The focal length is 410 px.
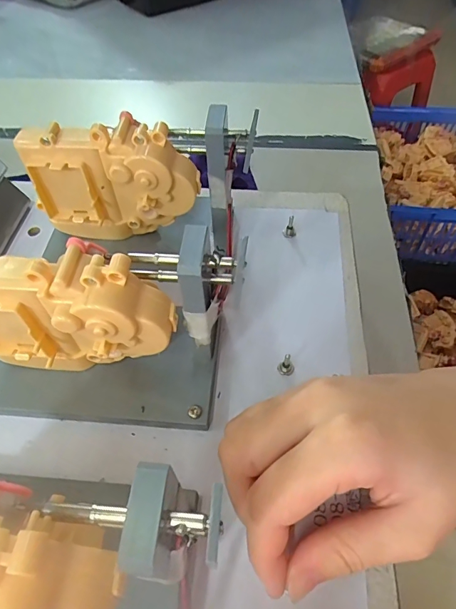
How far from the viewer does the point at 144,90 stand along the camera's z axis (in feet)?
1.846

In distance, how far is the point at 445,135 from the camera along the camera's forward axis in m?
1.181

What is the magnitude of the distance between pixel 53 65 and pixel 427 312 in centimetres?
100.2

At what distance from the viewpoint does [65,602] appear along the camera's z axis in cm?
11.6

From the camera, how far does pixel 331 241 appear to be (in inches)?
11.09

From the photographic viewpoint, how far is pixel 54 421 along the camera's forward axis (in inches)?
8.46

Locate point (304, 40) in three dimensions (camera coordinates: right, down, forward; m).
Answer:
(0.120, -0.414, 0.650)

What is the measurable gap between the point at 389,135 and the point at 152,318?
123.7cm

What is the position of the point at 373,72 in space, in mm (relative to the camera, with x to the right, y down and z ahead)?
(441, -702, 1255)

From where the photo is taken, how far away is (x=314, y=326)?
0.248 metres

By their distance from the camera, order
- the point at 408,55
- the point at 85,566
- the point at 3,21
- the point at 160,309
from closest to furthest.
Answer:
1. the point at 85,566
2. the point at 160,309
3. the point at 3,21
4. the point at 408,55

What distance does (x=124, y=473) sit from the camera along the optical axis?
0.655 ft

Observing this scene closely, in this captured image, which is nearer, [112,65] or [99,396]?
[99,396]

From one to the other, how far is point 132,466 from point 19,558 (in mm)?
94

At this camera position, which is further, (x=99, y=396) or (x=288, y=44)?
(x=288, y=44)

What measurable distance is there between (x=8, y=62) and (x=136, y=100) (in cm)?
24.8

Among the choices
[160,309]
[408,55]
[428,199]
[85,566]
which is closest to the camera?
[85,566]

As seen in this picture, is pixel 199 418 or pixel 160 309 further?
pixel 199 418

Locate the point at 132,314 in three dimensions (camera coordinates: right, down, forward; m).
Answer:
(-0.039, 0.004, 0.170)

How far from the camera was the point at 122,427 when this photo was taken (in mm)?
211

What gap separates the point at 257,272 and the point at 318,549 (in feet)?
0.528

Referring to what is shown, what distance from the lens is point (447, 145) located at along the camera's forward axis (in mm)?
1180

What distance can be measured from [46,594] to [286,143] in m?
0.457
